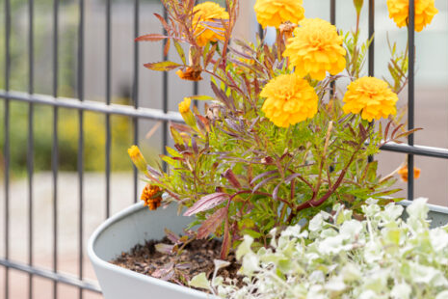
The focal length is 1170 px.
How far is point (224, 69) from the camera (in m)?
0.91
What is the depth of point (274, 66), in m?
0.89
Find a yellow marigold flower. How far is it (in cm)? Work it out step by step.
Position in the image: (316, 49)
Edges: (301, 20), (333, 74)
Size in pixels = √((333 − 301)² + (74 − 20)²) = 63 px
Physical size ≈ 4.4 cm
Distance = focal length × physical size ÷ size in pixels = 1170 × 4.4 ÷ 63 = 81.7 cm
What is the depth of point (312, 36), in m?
0.81
